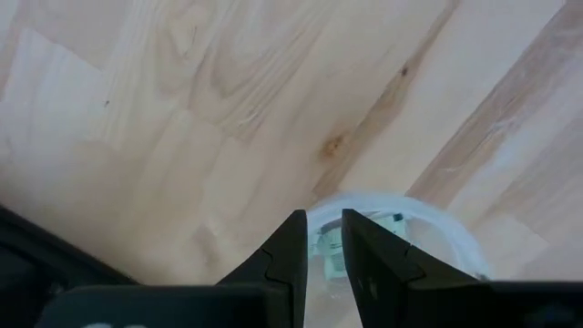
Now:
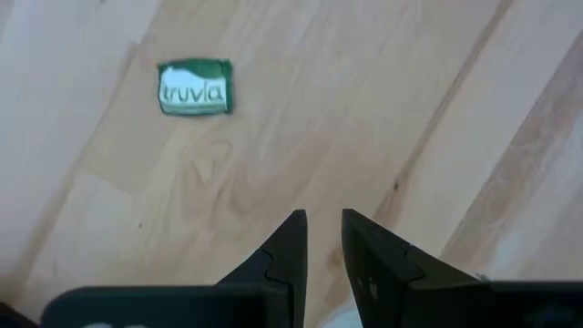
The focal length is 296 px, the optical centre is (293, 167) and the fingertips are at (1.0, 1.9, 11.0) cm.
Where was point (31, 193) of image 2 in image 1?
out of view
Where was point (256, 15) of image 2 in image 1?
out of view
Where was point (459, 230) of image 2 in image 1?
[465, 128]
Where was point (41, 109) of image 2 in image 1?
out of view
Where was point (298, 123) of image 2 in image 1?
out of view
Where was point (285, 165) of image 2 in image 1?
[277, 39]
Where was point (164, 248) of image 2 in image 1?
[136, 129]
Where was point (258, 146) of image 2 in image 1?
[247, 12]
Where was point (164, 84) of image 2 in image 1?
out of view
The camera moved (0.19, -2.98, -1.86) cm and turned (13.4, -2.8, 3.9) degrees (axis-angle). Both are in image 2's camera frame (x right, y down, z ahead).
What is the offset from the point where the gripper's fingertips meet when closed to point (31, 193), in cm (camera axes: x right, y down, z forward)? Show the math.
Match in image 1: out of view, so can't triangulate
Estimated depth ≈ 21.1 cm
Right of the camera ≈ -19.0 cm
Down from the camera ≈ 1.9 cm
From the fingertips = (right, down, depth) − fingertips = (-19.0, 1.9, 21.1) − (1.0, 1.9, 11.0) = (-20.0, 0.0, 10.1) cm
Between the fingers? no
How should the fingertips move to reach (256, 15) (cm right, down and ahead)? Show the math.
Match in image 1: out of view, so can't triangulate
Estimated depth ≈ 18.7 cm
Right of the camera = (x − centre x) × depth / focal length = (256 − 293) × 18.7 / 296 = -2.3 cm
Down from the camera = (y − centre y) × depth / focal length = (15 − 167) × 18.7 / 296 = -9.6 cm
From the fingertips = (right, down, depth) − fingertips = (-2.3, -9.6, 18.7) − (1.0, 1.9, 11.0) = (-3.3, -11.5, 7.7) cm
Between the fingers? no
